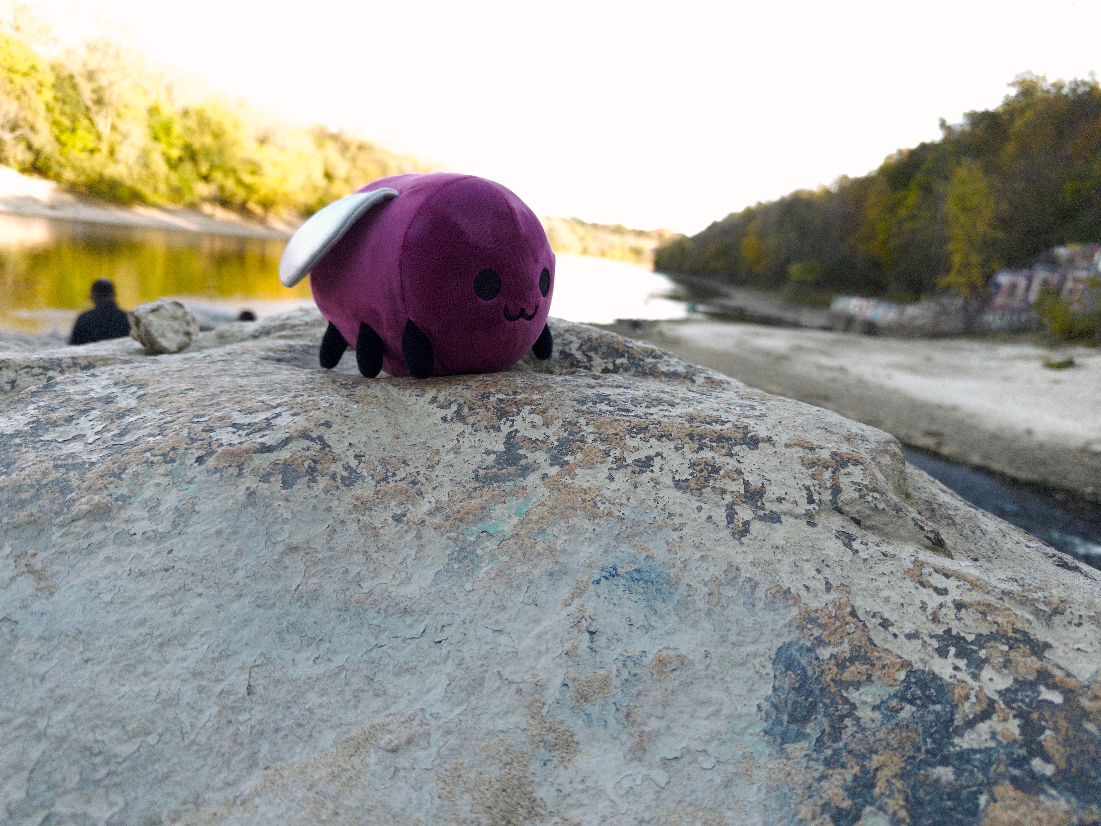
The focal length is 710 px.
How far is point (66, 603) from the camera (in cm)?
29.2
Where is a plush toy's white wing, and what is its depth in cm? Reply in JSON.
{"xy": [325, 232], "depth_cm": 43.7}
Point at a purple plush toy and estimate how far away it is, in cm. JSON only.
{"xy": [427, 276], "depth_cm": 42.3}
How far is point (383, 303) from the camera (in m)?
0.439
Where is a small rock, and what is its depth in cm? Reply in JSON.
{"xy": [163, 326], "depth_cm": 60.7}
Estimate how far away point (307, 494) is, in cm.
33.5
